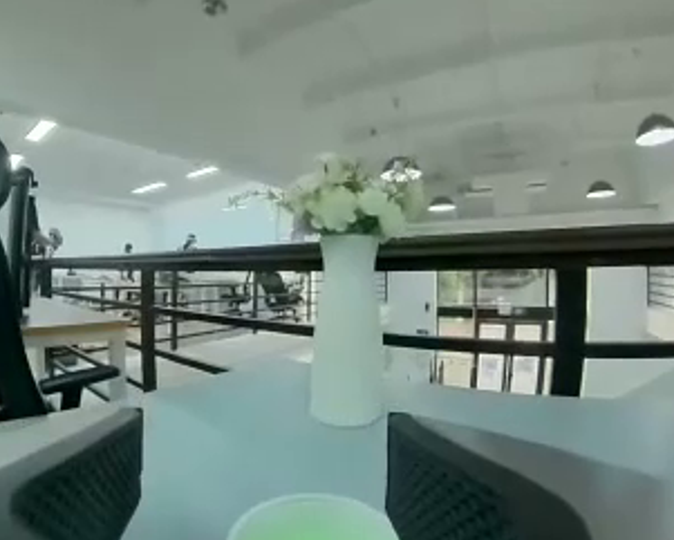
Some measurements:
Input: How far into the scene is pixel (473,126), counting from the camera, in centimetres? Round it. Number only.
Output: 507
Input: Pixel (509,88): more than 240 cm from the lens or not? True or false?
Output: true
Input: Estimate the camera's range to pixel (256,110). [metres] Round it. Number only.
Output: 4.01
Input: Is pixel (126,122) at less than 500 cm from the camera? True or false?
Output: true
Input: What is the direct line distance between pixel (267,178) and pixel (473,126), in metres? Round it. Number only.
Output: 3.33
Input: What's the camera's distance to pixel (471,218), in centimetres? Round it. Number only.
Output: 646
